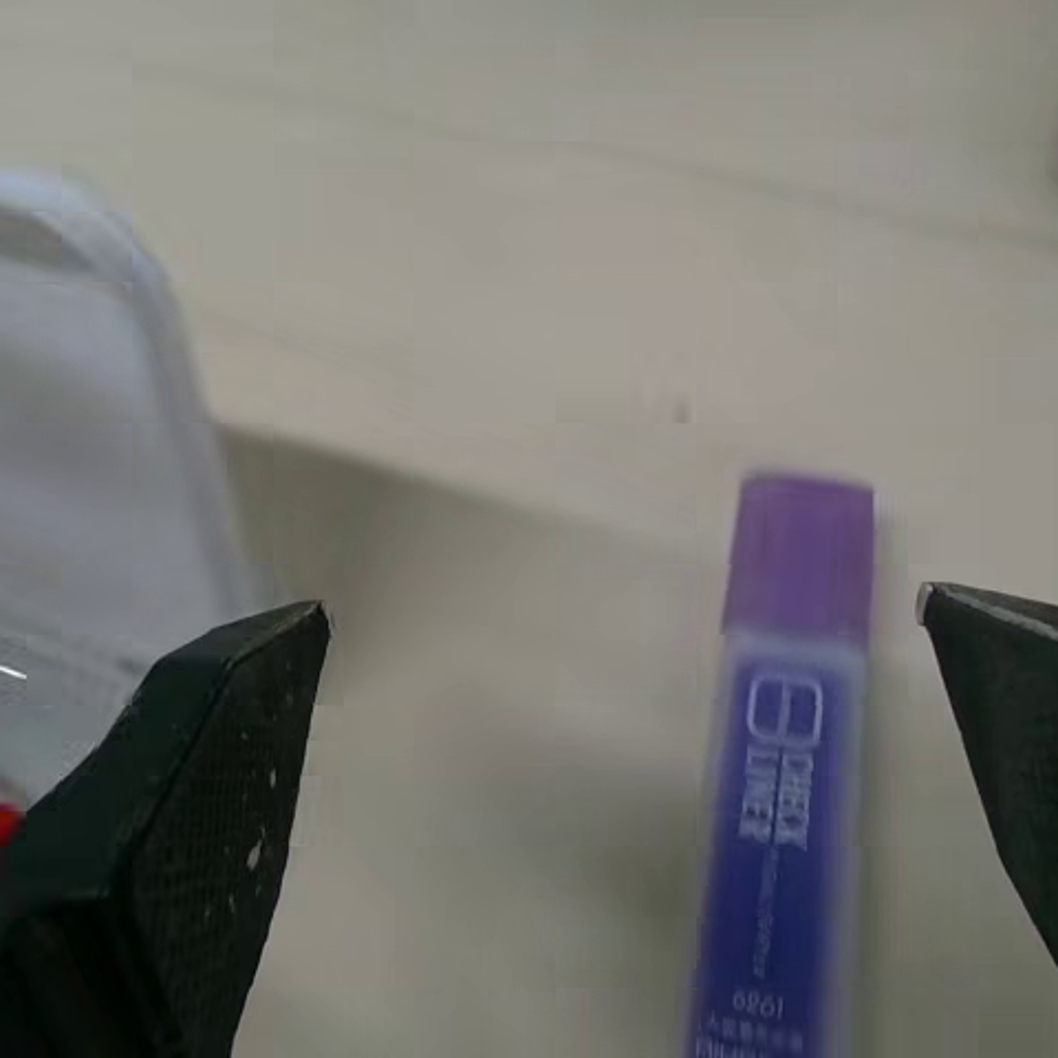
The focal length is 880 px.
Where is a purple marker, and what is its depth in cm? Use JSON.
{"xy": [772, 975], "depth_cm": 12.4}
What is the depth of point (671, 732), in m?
0.154
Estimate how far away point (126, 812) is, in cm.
6.0
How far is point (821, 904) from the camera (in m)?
0.128
